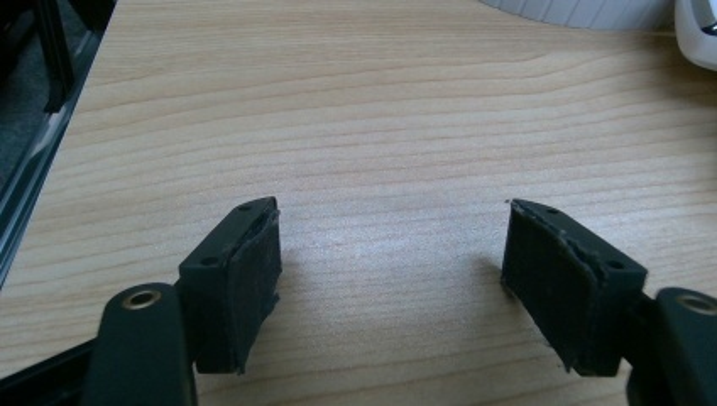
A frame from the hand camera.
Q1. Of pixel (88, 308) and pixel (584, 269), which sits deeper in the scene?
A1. Between pixel (584, 269) and pixel (88, 308), the one that lies farther from the camera is pixel (88, 308).

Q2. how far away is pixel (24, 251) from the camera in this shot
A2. Pixel (24, 251) is at a depth of 10.9 cm.

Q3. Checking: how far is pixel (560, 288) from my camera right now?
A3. Along the camera's viewing axis, pixel (560, 288) is 7.1 cm out.

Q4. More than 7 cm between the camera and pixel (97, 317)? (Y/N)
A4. Y.

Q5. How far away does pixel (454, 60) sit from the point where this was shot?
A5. The range from the camera to pixel (454, 60) is 15.2 cm.

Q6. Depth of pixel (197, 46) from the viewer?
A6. The range from the camera to pixel (197, 46) is 15.6 cm.

